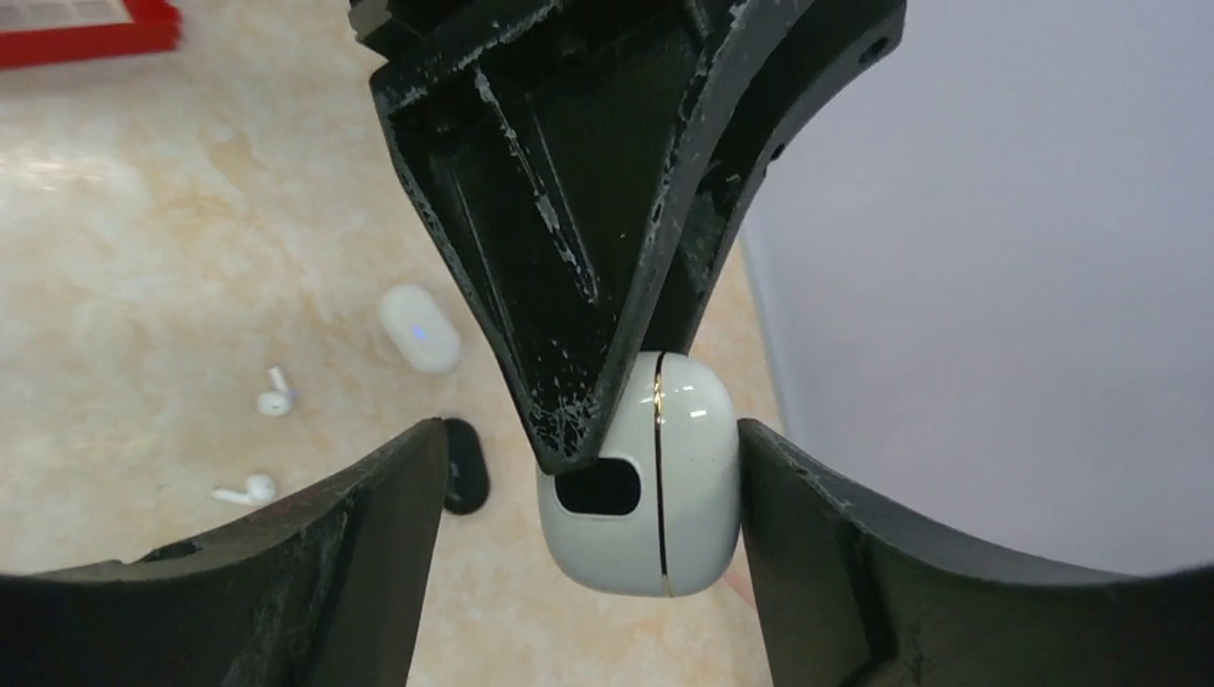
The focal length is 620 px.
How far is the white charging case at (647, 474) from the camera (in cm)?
12.6
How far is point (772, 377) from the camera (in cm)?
65.7
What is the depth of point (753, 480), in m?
0.13
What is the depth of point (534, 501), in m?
0.47
